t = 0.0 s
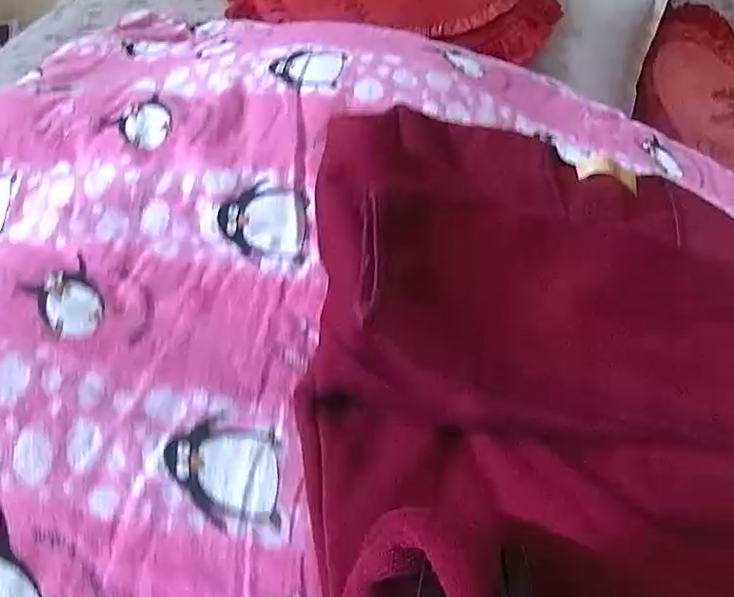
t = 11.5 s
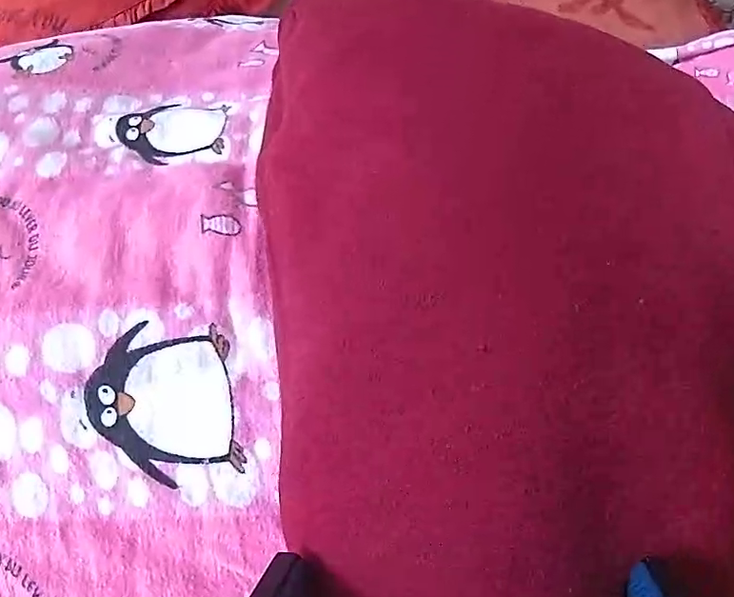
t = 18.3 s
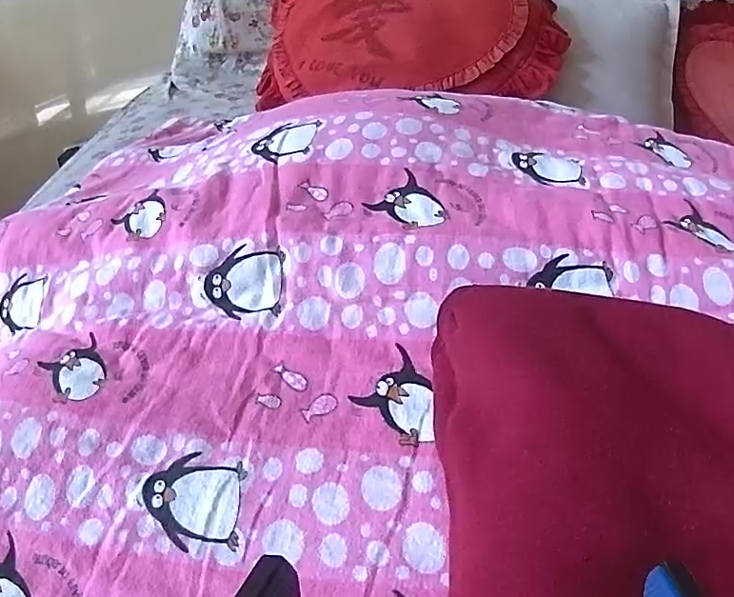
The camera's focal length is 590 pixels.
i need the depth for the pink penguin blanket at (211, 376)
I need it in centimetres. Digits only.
31.7

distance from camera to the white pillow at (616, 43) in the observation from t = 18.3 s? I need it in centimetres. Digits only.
75.5

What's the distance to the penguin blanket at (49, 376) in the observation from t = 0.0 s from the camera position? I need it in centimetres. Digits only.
23.5

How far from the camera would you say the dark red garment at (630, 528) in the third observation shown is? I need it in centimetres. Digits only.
15.8

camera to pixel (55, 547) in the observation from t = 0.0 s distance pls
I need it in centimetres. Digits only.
19.3

